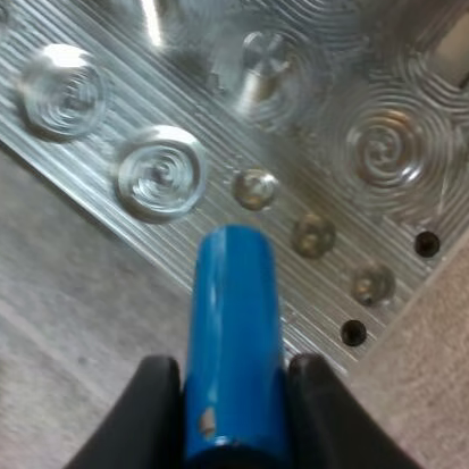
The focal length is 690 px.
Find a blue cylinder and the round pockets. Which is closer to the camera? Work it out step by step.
Blue cylinder: pixel (232, 311), depth ~ 11.4 cm
Round pockets: pixel (64, 94), depth ~ 28.5 cm
Comparison: 11.4 < 28.5
Closer to the camera: blue cylinder
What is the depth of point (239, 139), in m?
0.28
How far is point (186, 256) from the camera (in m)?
0.28
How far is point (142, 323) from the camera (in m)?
0.33
